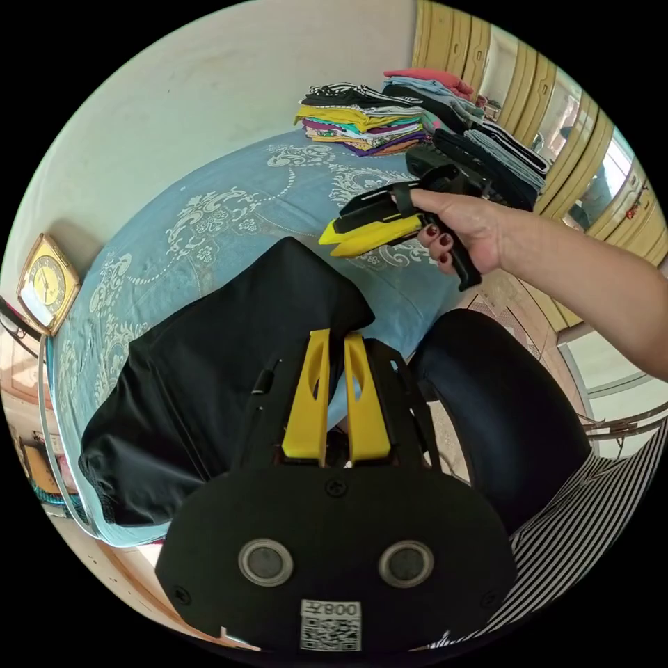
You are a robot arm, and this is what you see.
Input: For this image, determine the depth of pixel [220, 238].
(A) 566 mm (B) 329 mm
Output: (A)
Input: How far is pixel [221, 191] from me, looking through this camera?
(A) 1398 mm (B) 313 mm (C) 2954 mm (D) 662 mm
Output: (D)
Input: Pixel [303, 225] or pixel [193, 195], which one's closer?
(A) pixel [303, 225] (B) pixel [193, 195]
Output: (A)
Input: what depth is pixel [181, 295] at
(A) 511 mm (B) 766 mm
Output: (A)
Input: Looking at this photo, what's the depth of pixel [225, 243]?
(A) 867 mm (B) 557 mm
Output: (B)
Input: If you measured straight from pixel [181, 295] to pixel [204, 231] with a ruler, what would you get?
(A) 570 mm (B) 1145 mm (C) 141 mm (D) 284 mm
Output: (D)
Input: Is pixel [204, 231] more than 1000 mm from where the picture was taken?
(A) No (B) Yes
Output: (A)
